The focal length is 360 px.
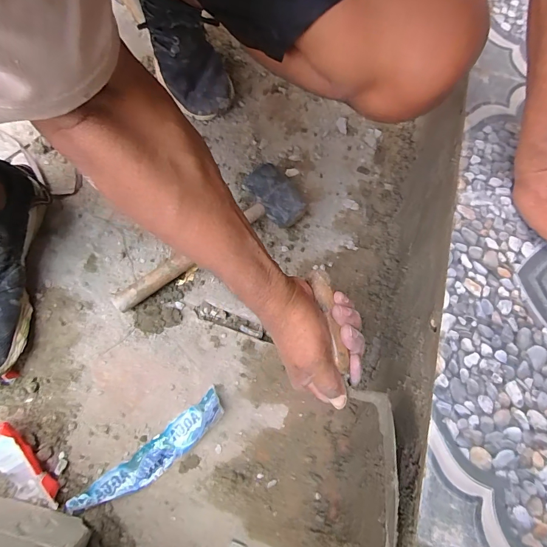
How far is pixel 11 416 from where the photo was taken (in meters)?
0.429

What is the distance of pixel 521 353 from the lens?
1.085 ft

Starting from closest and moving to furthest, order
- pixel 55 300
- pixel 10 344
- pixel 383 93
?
pixel 383 93
pixel 10 344
pixel 55 300

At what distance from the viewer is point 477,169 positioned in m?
0.390

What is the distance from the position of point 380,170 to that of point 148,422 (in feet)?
1.697

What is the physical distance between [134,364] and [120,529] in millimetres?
185

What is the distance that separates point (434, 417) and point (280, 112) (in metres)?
0.523

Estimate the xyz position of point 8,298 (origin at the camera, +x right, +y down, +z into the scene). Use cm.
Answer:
(-31.4, 2.9, 42.6)

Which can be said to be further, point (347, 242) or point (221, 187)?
point (347, 242)

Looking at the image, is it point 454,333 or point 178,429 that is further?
point 178,429

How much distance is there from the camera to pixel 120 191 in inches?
11.36

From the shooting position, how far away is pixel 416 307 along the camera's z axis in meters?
0.414

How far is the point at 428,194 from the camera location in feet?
1.542

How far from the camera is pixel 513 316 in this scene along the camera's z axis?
1.119ft

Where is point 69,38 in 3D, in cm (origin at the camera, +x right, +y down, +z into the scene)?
(-11.0, -12.7, 19.3)

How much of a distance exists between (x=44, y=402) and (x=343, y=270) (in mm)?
431

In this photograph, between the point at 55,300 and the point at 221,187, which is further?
the point at 55,300

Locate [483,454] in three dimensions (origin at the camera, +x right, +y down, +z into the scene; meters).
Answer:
(0.176, 0.152, 0.301)

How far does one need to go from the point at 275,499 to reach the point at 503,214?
1.381ft

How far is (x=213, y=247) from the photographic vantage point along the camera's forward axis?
1.025 ft

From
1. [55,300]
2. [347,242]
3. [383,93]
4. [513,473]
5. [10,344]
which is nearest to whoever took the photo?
[513,473]

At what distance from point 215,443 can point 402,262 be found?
0.357m

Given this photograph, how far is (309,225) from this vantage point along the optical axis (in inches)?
22.08
